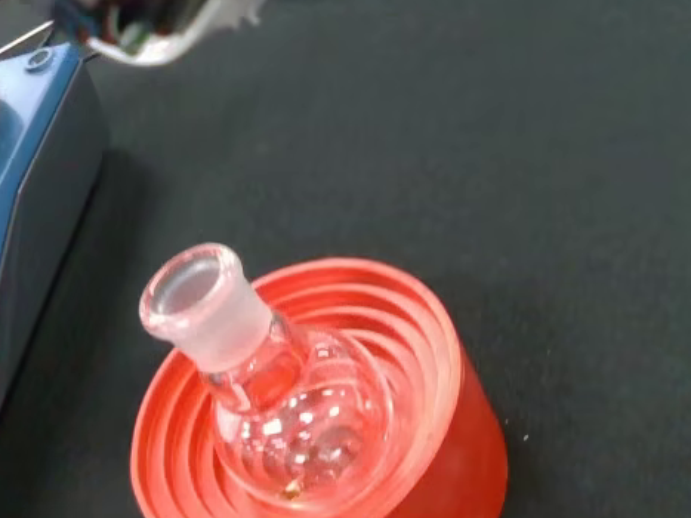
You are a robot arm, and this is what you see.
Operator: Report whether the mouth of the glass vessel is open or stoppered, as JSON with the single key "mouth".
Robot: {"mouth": "open"}
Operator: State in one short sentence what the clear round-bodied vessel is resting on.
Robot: The clear round-bodied vessel is resting in a red ribbed stand.
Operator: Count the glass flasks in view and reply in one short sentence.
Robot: There is one glass flask in view.
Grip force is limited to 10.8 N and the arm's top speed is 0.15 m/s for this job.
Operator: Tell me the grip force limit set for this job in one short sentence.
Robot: The grip force limit is 10.8 N.
Operator: what is distance between the red ribbed stand at <449, 496> and point <329, 398>
Robot: 1.6 inches
Operator: The red ribbed stand at <449, 496> is how far from the camera?
Robot: 8.8 inches
Operator: As seen in the photo, which lies farther from the camera: point <558, 39> or point <410, 505>?
Robot: point <558, 39>
